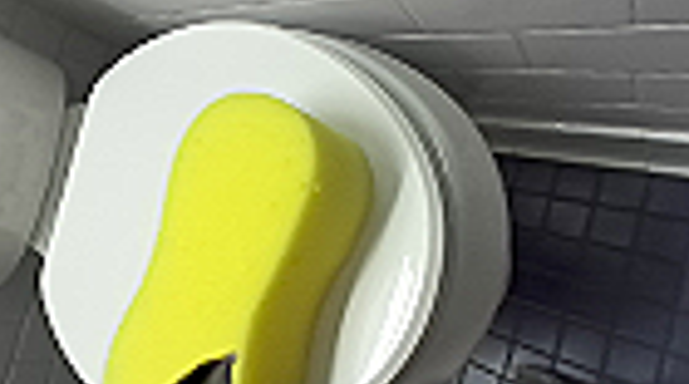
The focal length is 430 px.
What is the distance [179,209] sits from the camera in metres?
0.257

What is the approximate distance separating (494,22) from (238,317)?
0.296 m

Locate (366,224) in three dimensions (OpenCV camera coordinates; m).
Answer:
(0.012, 0.019, 0.253)

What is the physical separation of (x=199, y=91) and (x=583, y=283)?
0.538m

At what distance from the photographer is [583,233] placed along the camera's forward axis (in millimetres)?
609

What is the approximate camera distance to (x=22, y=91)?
0.544 m

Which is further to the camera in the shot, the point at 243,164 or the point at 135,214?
the point at 135,214

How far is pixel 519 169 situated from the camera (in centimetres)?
66.7

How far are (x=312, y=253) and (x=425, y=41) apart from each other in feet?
0.895

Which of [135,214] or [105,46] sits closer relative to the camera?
[135,214]

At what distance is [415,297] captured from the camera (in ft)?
0.756

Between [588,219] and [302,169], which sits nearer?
[302,169]

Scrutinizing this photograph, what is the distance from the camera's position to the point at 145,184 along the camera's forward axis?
0.407 meters

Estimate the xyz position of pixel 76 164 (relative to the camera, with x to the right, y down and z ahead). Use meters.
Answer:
(-0.316, -0.032, 0.477)

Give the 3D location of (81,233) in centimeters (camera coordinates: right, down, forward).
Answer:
(-29.1, 4.7, 45.0)

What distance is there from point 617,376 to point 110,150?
2.147 ft

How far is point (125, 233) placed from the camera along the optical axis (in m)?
0.414

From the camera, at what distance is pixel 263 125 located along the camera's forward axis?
23.4 centimetres

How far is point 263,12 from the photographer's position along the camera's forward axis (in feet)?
1.441

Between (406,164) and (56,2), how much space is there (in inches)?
24.62

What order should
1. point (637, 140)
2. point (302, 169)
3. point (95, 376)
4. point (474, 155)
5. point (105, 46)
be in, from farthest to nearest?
point (105, 46) → point (637, 140) → point (95, 376) → point (474, 155) → point (302, 169)

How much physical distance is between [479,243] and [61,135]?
0.601 m

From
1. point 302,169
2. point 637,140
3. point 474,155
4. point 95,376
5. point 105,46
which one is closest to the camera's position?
point 302,169
